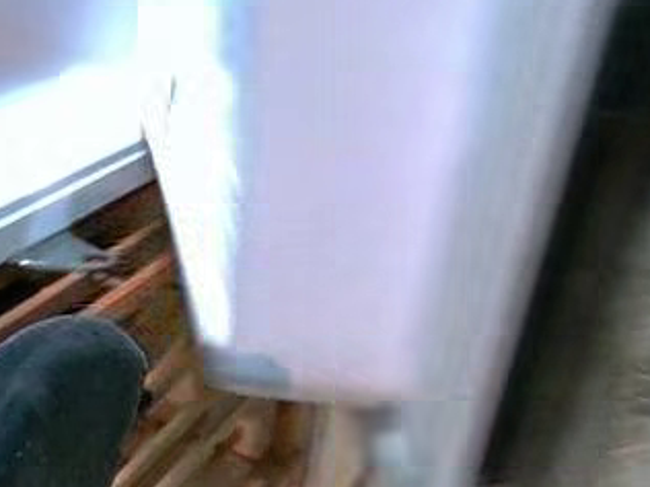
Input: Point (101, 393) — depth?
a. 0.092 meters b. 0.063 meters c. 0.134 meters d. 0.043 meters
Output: a
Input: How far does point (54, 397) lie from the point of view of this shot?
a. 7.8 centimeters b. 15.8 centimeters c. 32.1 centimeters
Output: a
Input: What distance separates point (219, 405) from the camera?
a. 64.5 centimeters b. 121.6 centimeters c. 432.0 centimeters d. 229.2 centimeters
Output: a
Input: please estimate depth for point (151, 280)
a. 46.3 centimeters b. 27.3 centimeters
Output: a
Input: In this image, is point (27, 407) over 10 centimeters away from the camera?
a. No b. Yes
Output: a
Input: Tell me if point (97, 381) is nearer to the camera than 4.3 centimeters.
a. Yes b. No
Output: b
